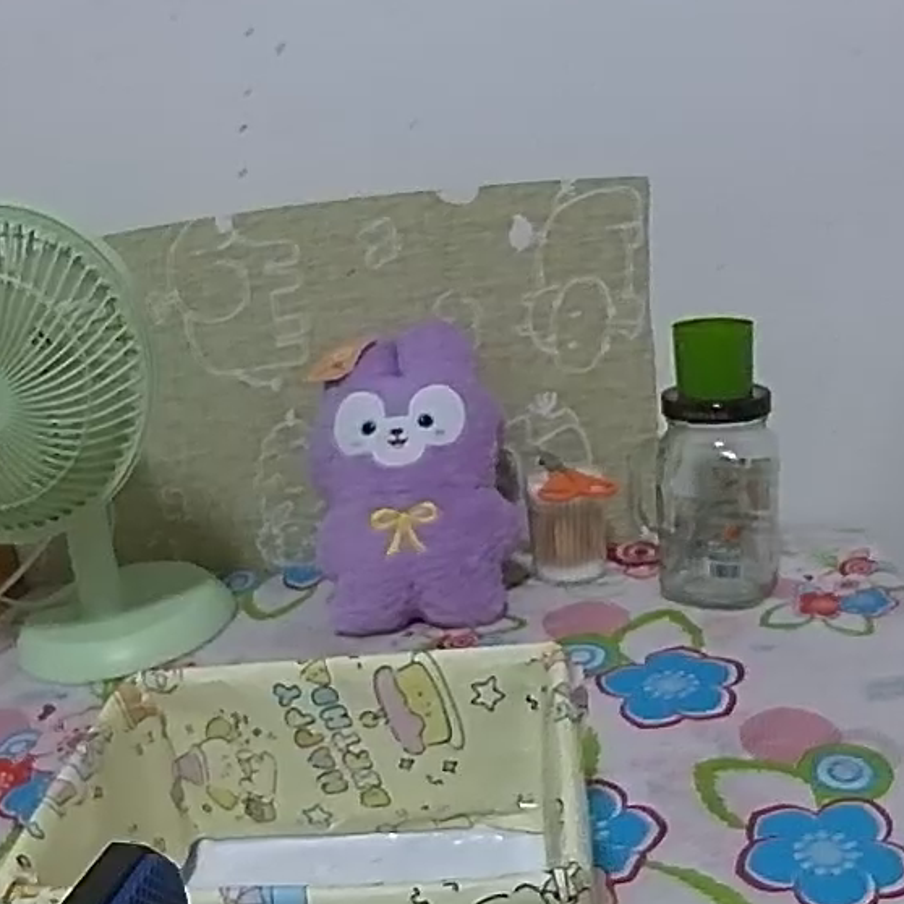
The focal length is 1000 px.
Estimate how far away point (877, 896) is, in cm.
39.1
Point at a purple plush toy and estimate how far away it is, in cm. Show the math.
Position in the image: (420, 532)
Edges: (313, 484), (494, 470)
Apparent size = √((494 - 313)² + (484 - 470)²) = 182 px
True size ≈ 12.6 cm
Depth = focal length · true size / apparent size = 1000 · 12.6 / 182 = 69.2 cm
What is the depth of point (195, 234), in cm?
68.4
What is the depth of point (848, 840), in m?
0.427
